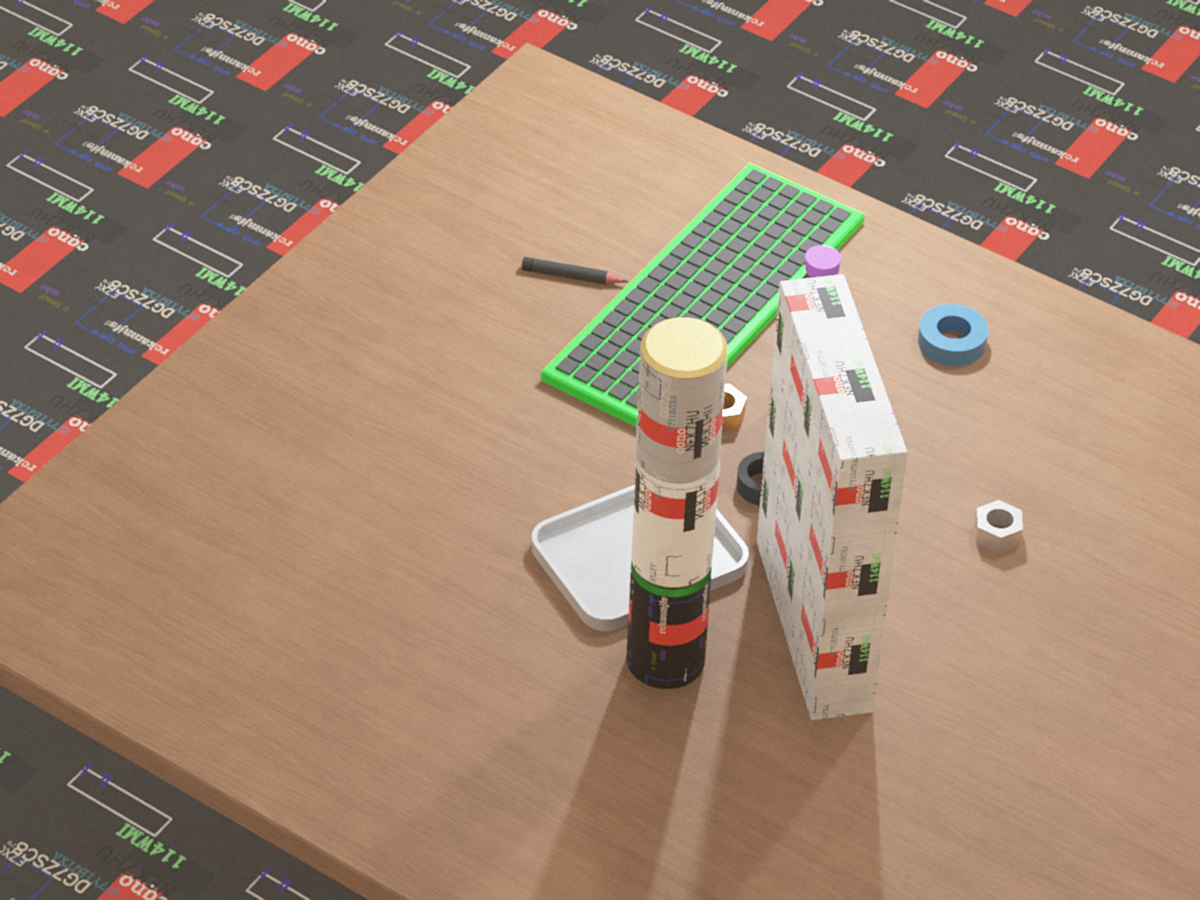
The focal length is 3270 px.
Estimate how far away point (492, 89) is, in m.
3.26
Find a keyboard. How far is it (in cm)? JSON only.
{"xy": [705, 283], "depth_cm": 304.6}
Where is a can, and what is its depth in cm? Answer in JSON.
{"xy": [667, 631], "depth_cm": 266.2}
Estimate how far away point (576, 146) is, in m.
3.21
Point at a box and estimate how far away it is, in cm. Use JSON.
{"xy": [829, 495], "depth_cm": 253.2}
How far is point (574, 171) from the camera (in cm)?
317.9
